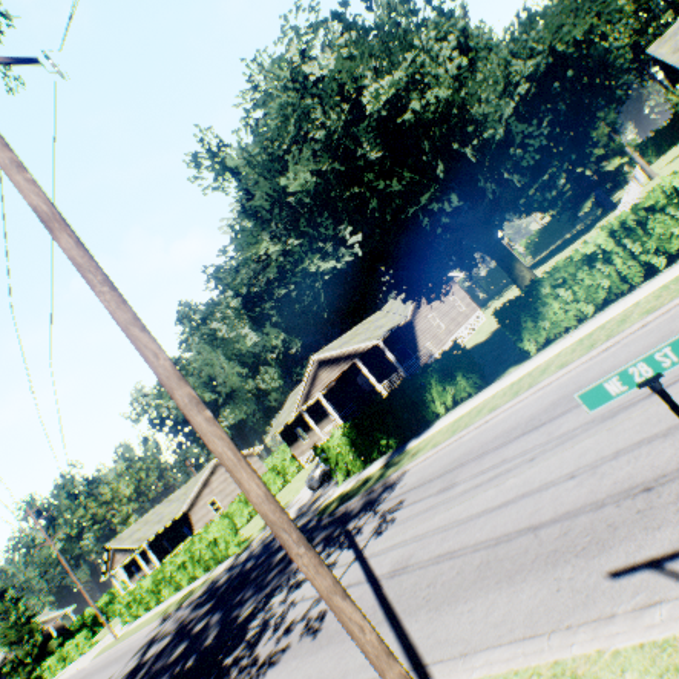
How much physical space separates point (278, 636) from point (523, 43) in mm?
16888

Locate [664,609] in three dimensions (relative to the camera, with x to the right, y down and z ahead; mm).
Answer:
(3094, 2525, 4790)

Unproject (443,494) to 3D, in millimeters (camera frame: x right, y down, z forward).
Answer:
(2577, 3687, 12305)

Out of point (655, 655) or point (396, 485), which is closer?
point (655, 655)

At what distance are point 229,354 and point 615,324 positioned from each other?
2885 inches

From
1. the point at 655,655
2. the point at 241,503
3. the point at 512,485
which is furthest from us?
the point at 241,503

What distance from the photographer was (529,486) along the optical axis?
29.8 feet

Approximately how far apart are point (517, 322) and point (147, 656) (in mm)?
21953

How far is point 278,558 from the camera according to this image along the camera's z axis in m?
21.0

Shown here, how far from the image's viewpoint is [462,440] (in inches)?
600

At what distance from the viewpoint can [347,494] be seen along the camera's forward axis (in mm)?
21136

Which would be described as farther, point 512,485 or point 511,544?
point 512,485

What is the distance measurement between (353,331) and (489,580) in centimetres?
3187

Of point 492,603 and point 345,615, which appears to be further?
point 492,603

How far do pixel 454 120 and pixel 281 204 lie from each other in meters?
5.82

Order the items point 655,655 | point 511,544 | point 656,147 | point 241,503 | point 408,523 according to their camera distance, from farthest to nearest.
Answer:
point 656,147 > point 241,503 > point 408,523 > point 511,544 > point 655,655

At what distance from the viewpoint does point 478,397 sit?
17952 millimetres

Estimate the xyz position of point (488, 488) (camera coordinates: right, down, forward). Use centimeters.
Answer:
(314, 304, 1049)

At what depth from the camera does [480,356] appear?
27.1 m

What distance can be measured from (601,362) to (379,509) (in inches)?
313

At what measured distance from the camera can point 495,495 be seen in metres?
9.86

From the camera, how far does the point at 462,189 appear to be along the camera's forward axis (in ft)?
57.0

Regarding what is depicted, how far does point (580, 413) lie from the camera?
1007cm
